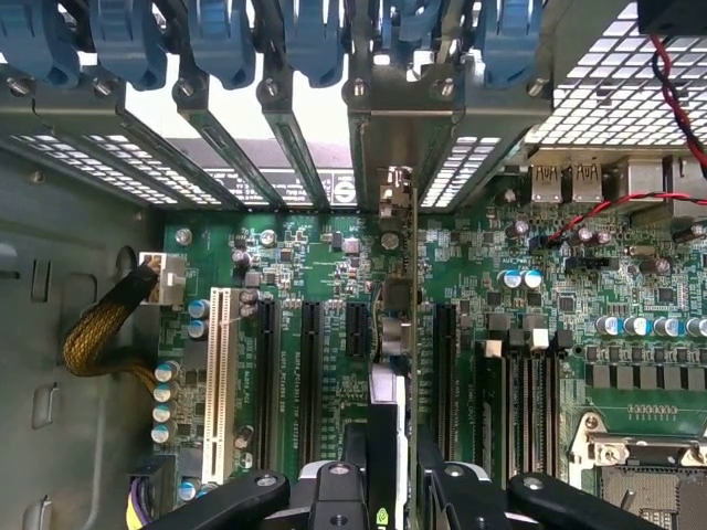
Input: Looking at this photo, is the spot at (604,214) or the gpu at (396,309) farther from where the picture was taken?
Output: the spot at (604,214)
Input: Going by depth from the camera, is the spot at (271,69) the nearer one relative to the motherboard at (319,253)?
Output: yes
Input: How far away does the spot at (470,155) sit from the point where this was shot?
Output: approximately 12.8 centimetres
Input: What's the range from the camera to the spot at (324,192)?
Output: approximately 18.2 centimetres
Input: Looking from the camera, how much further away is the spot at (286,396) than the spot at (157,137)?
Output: approximately 8.3 centimetres
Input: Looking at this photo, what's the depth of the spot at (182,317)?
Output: approximately 20.8 centimetres
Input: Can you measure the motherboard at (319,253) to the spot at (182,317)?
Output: approximately 7.3 centimetres
